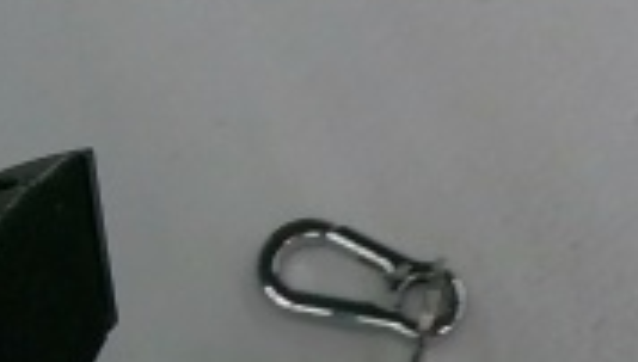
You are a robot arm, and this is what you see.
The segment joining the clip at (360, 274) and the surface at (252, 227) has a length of 29 millimeters.
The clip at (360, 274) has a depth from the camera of 184 millimeters.
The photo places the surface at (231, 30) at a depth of 218 millimeters.
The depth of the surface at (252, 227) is 192 millimeters.
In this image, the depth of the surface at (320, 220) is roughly 190 millimeters.
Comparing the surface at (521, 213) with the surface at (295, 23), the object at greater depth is the surface at (295, 23).
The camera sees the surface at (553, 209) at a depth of 185 millimeters.
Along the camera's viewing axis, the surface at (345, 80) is 207 millimeters out.
